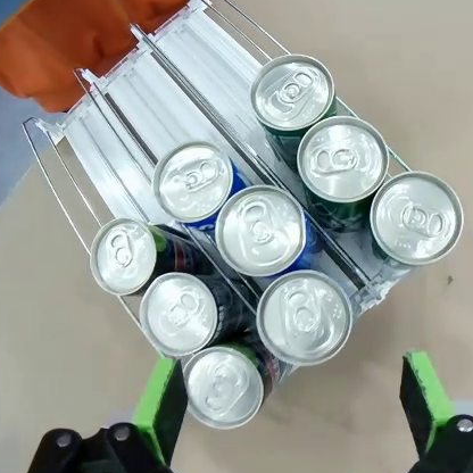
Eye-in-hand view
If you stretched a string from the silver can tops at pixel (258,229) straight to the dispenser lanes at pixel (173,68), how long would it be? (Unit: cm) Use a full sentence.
The vector from the silver can tops at pixel (258,229) to the dispenser lanes at pixel (173,68) has a length of 27.1 cm.
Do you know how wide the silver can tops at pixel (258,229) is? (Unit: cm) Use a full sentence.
The estimated width of the silver can tops at pixel (258,229) is 5.2 cm.
